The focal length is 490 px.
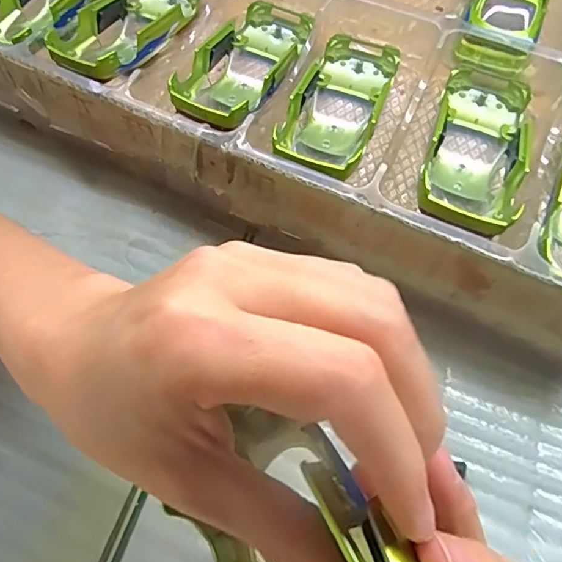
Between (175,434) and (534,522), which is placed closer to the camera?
(175,434)

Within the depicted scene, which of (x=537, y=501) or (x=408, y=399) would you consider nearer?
(x=408, y=399)

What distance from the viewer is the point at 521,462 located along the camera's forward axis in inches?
12.24

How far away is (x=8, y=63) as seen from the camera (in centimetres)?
28.4

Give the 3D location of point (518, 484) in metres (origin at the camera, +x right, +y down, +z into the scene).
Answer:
(0.130, 0.107, 0.307)

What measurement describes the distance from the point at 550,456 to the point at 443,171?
173 mm

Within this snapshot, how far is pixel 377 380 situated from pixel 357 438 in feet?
0.038

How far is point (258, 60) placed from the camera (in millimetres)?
343

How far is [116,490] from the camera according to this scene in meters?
0.299

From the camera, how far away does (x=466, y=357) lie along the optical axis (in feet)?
1.076

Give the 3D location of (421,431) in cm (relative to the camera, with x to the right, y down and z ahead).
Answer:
(3.0, 3.1, 11.8)

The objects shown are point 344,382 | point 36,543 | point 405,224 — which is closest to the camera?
point 344,382

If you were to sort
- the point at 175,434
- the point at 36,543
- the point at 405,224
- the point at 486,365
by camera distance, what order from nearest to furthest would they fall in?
the point at 175,434 → the point at 405,224 → the point at 36,543 → the point at 486,365

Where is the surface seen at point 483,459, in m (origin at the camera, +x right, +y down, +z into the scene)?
(0.113, 0.096, 0.310)

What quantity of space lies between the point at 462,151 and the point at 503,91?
0.053m

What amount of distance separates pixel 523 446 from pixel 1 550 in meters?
0.298

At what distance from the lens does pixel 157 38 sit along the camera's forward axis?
316 millimetres

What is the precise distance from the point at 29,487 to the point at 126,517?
0.198 feet

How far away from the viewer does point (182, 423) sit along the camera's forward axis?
121 millimetres

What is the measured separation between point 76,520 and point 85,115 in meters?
0.238

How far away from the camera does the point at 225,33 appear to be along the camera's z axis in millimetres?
311

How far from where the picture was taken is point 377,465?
0.346 feet
